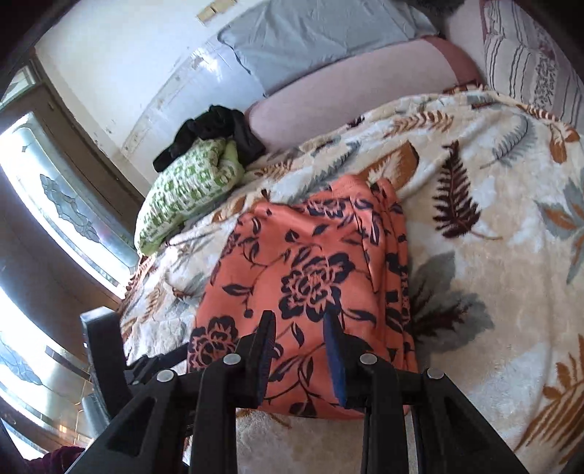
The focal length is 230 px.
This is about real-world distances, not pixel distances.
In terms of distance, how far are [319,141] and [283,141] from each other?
4.21 inches

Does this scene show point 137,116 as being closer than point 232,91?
No

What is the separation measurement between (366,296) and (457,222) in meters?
0.15

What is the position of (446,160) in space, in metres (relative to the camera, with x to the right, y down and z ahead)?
(0.222, -0.143, 0.256)

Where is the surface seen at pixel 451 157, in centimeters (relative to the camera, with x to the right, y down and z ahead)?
(23.5, -15.1, 25.6)

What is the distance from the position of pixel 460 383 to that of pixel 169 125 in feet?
4.22

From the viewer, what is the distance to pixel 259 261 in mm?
249

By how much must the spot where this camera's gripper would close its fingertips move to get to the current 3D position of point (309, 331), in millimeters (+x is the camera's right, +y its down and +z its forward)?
(9, 20, 35)

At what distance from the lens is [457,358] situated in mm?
125

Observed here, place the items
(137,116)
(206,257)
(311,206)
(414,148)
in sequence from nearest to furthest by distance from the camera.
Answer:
(311,206) → (414,148) → (206,257) → (137,116)

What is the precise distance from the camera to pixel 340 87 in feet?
1.51

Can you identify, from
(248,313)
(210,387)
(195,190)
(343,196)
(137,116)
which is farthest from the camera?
(137,116)

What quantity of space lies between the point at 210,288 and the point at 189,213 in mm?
493

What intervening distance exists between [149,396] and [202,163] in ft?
2.10

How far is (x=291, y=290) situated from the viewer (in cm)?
20.4

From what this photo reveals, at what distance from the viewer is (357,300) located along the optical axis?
6.10 inches

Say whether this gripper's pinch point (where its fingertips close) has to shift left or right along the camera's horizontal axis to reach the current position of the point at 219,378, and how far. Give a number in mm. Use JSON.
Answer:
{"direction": "left", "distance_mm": 27}

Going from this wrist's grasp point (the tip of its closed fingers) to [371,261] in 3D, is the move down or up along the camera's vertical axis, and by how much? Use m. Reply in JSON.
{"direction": "up", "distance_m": 0.033}

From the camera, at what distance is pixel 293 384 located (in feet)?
0.44

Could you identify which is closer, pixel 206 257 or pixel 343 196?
pixel 343 196

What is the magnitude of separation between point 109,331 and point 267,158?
0.61 m

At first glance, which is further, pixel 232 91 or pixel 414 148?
pixel 232 91

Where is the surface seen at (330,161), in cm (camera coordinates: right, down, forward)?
(7.1, -20.0, 43.7)

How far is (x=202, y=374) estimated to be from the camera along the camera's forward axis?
2.84 inches

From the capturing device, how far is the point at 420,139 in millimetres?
325

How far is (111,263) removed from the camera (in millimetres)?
904

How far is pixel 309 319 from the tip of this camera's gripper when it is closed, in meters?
0.04
